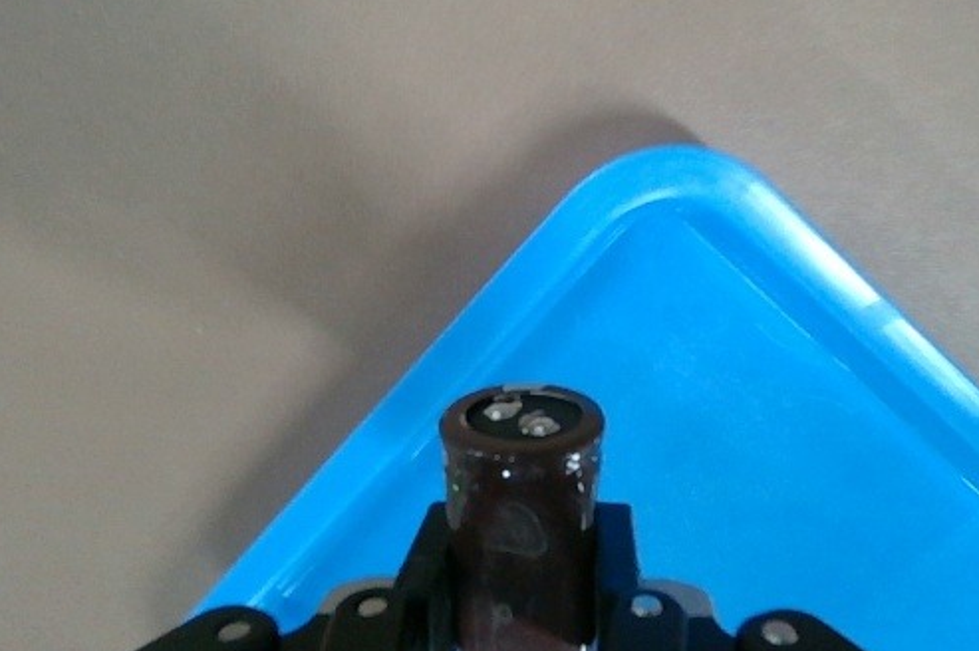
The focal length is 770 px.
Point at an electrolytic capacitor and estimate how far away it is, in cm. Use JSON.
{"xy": [523, 443], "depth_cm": 13.2}
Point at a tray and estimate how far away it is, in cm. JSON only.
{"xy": [805, 459], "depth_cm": 25.9}
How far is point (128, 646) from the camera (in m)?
0.279
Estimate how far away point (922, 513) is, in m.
0.267
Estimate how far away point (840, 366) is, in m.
0.248
